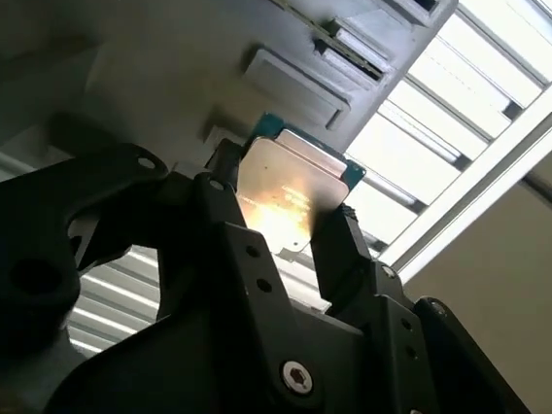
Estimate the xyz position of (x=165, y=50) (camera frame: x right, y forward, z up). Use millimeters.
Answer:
(-58, 198, 82)

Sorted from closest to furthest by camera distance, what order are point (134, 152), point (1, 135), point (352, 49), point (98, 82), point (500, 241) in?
point (134, 152) → point (1, 135) → point (352, 49) → point (98, 82) → point (500, 241)

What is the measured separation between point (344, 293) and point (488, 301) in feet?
1.737

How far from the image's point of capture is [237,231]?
8.9 cm

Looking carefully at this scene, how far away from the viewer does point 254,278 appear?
3.06 inches

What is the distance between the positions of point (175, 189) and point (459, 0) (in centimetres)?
17.8

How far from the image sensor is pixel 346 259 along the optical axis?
132 millimetres

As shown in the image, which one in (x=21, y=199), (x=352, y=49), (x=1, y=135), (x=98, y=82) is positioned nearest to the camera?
(x=21, y=199)

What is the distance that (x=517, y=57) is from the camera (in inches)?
8.34

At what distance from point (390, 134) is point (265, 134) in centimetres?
12.6

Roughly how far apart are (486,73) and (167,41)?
17.6 cm

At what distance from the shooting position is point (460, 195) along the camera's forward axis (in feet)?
0.847

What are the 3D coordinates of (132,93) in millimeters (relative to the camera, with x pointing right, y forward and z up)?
(-79, 210, 62)

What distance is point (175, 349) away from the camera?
66 millimetres

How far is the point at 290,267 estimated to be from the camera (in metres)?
0.288

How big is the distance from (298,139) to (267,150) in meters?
0.011

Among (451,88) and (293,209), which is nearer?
(293,209)

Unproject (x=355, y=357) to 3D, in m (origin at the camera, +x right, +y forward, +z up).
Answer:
(0.017, 0.083, -0.032)

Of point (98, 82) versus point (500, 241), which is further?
point (500, 241)

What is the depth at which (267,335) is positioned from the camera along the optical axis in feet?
0.217

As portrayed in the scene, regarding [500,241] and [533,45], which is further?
[500,241]

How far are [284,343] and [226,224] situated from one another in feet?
0.109

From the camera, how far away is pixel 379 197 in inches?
10.15
